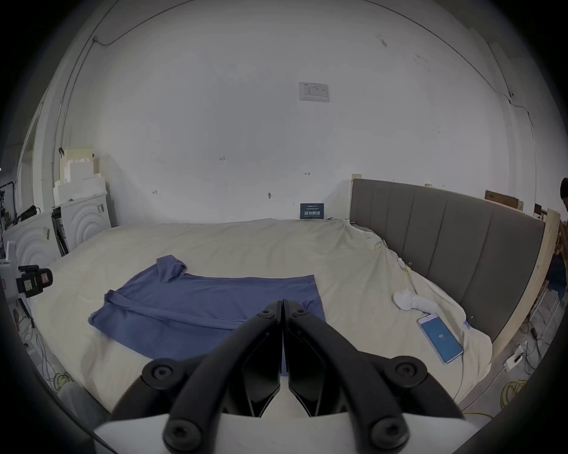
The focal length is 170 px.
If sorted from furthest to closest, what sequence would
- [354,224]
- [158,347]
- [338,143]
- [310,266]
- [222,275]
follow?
[338,143] > [354,224] > [310,266] > [222,275] > [158,347]

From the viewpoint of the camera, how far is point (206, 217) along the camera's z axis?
4.072ft

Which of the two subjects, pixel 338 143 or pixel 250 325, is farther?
pixel 338 143

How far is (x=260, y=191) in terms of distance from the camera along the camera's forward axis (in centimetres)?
120.3

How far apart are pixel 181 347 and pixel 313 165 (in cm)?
121.6

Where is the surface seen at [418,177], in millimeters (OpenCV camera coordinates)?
(1203, -448, 1187)

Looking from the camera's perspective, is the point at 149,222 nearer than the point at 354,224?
No

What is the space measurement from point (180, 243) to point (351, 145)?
4.222 ft

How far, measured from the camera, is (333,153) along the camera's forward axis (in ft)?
3.729

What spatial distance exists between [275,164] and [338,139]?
19.55 inches

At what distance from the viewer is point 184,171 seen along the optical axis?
1.129m

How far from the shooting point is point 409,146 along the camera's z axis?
1.110m

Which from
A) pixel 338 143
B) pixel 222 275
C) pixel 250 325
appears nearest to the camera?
pixel 250 325

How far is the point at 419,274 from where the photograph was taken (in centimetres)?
45.0

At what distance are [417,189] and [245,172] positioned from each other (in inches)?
40.93

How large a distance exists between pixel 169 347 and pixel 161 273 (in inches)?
12.25

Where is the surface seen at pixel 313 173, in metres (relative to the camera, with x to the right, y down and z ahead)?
(0.208, -0.380, 1.178)

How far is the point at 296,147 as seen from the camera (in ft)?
3.670

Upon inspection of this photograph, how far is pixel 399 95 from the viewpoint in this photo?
0.968 meters

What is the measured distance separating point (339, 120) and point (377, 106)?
39.8cm

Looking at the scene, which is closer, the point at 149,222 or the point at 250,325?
the point at 250,325

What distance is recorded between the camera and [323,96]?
1.003 metres

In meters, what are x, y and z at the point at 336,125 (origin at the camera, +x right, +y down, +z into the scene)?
(0.380, -0.740, 1.075)
